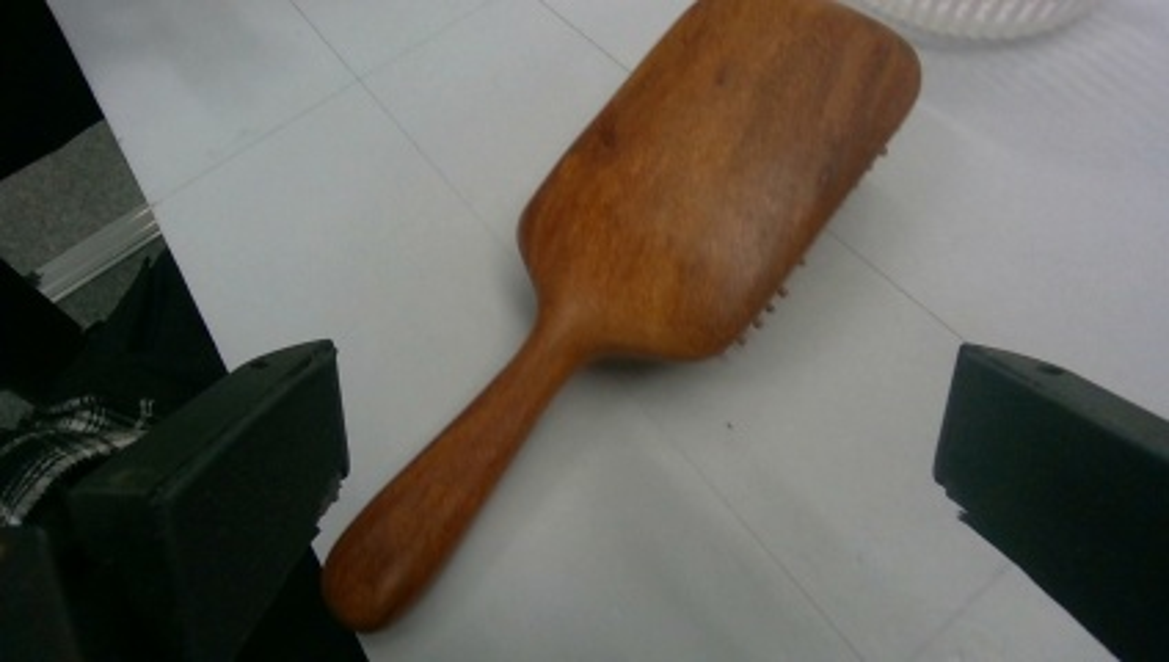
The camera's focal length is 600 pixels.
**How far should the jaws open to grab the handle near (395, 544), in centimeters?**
about 2.3 centimeters

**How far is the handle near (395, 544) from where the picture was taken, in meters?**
about 0.166 meters

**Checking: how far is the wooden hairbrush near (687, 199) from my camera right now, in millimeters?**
about 173 millimeters

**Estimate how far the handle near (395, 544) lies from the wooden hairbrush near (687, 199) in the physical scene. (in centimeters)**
about 12.8 centimeters

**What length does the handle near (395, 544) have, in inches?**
about 3.9 inches

